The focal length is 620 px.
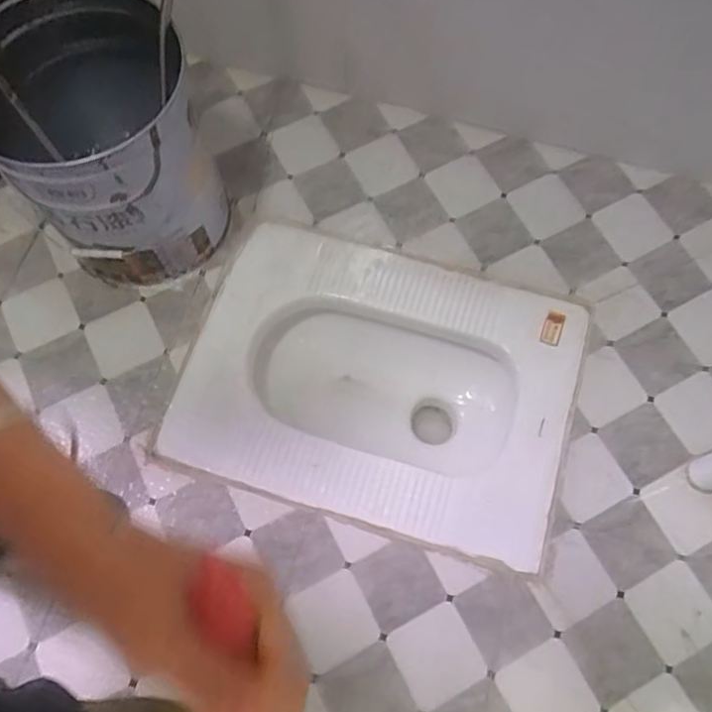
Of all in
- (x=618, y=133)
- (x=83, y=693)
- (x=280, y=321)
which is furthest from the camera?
(x=280, y=321)

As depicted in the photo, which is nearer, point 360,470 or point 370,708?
point 370,708

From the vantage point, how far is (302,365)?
1.066 m

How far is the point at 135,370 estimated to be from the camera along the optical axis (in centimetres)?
95.4

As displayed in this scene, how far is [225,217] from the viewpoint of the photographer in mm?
974

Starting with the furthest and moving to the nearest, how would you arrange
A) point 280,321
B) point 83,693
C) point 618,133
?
1. point 280,321
2. point 618,133
3. point 83,693

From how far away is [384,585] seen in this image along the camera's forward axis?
33.47 inches

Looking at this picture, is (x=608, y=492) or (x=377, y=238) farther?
(x=377, y=238)

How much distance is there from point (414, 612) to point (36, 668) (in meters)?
0.506

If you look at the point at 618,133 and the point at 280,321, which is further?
the point at 280,321

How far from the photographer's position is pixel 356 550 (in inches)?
34.06

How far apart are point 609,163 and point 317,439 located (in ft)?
2.062

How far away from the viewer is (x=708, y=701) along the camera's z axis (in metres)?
0.792

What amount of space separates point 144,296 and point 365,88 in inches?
19.29

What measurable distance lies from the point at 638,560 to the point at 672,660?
0.425 ft

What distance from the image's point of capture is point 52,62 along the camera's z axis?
2.868 ft

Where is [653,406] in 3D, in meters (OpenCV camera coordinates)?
(0.438, 0.074, 0.903)

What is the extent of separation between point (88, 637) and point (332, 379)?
1.708ft

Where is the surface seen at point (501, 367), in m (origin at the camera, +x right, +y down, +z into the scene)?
(0.226, 0.018, 0.959)

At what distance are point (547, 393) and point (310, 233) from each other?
0.445 meters

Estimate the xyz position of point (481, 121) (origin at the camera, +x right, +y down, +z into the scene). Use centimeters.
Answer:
(18.8, -35.2, 93.2)

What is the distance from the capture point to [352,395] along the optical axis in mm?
1063

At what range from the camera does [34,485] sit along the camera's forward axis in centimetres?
27.2
